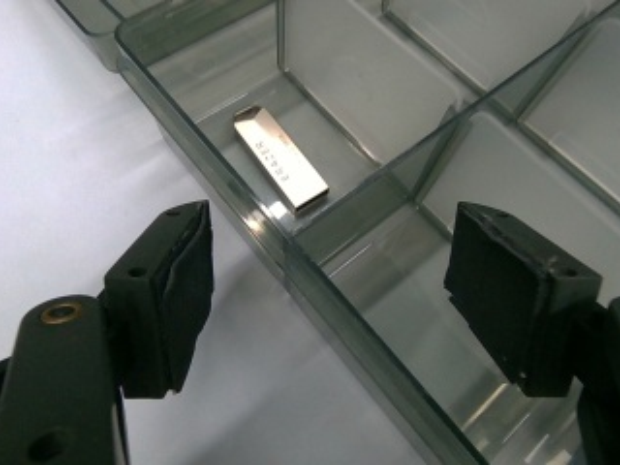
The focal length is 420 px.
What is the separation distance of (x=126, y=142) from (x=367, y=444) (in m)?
0.110

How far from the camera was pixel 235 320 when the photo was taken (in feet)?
0.361

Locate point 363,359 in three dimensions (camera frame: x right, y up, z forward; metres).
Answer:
(0.009, -0.022, 0.073)

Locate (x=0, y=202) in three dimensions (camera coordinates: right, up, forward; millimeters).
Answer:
(-90, 9, 119)

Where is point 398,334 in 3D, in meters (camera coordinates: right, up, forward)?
(0.023, -0.027, 0.111)

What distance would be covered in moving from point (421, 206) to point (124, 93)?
0.102 meters

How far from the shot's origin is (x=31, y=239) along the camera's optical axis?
0.379 feet

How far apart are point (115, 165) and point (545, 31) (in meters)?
0.129

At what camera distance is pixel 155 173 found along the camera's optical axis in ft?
0.414

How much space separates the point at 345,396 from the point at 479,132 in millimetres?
69

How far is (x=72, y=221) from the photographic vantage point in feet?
0.388

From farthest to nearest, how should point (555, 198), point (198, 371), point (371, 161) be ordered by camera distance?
point (371, 161) → point (198, 371) → point (555, 198)

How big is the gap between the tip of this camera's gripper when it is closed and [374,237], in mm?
13

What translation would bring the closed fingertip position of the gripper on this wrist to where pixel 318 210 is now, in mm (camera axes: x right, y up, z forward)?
(-7, 13, 10)

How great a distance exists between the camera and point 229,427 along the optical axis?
0.328 feet

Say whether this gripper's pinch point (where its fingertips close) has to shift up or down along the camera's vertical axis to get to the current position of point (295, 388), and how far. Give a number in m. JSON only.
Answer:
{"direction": "down", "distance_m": 0.032}

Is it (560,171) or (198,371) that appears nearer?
(198,371)

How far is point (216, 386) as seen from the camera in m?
0.103

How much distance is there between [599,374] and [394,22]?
0.138 m

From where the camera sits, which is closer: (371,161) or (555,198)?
(555,198)

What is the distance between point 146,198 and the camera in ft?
0.403

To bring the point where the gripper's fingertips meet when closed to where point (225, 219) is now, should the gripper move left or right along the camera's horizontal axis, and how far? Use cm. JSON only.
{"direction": "left", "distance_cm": 3.4}

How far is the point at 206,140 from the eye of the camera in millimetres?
82

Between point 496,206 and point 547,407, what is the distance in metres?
0.053

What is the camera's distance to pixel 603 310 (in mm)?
62

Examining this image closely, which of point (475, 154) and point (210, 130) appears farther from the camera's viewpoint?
point (210, 130)

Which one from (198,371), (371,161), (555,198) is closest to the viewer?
(555,198)
